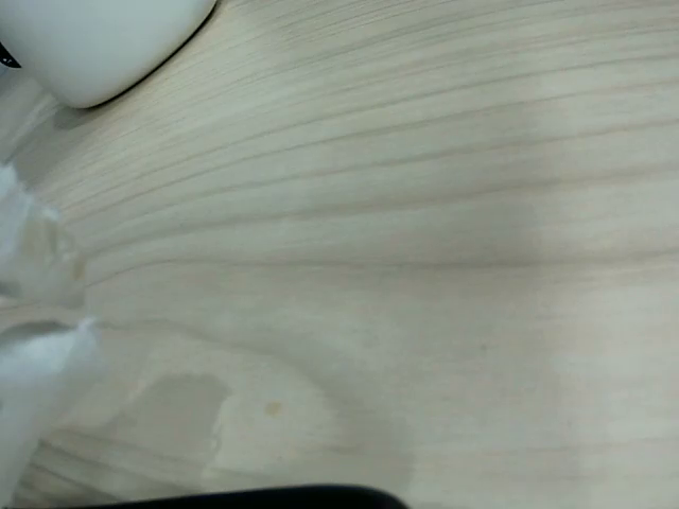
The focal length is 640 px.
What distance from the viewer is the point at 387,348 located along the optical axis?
8.0 cm

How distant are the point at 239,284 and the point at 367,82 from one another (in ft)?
0.160

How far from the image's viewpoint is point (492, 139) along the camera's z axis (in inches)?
3.72

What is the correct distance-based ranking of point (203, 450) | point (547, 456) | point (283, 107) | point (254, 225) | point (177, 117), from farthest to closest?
point (177, 117) > point (283, 107) > point (254, 225) > point (203, 450) > point (547, 456)

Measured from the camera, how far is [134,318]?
110 mm

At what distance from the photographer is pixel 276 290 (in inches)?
3.79

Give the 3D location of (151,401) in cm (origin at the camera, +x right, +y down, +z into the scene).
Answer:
(-3.5, 2.1, 9.4)

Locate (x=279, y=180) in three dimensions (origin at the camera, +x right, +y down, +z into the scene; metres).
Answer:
(-0.016, -0.016, 0.114)

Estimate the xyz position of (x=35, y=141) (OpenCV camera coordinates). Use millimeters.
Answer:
(-139, -53, 222)

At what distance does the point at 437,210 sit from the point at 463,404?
3.2 centimetres

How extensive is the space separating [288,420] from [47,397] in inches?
2.33

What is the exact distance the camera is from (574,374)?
2.60 inches

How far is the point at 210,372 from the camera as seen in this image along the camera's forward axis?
0.092 metres

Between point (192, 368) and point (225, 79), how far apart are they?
0.089 meters

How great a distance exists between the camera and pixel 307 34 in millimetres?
149

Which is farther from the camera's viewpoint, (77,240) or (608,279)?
(77,240)

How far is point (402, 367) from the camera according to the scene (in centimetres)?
7.8

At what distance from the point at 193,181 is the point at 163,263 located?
22mm

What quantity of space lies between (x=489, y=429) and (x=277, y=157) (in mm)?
72

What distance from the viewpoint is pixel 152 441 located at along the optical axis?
0.089 meters

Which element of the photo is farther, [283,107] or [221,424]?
[283,107]

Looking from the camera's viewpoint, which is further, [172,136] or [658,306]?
[172,136]

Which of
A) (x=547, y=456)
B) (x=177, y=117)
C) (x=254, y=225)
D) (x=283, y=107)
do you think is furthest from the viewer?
(x=177, y=117)
